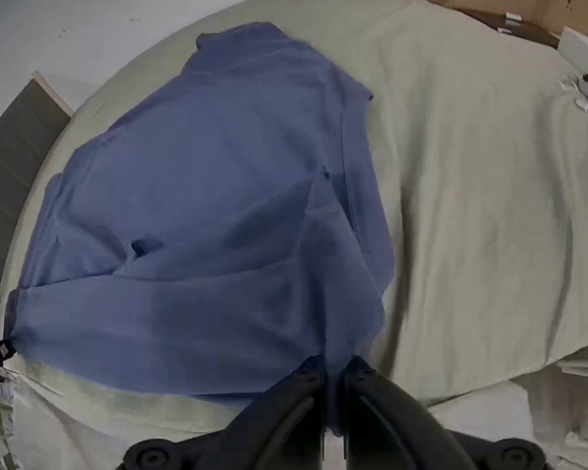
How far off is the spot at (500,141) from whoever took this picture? 13.9 cm
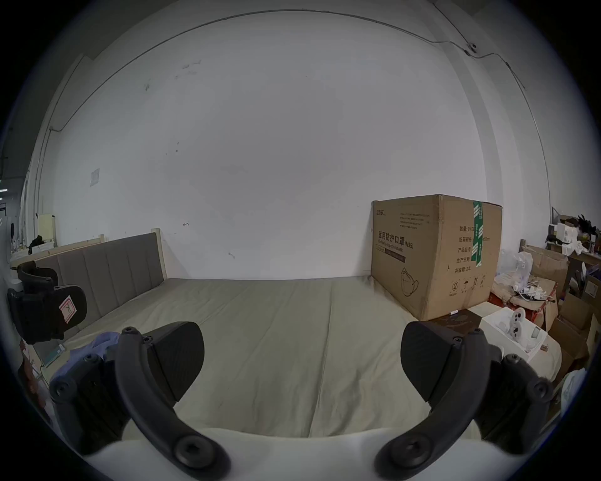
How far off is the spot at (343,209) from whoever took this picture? 108.3 cm
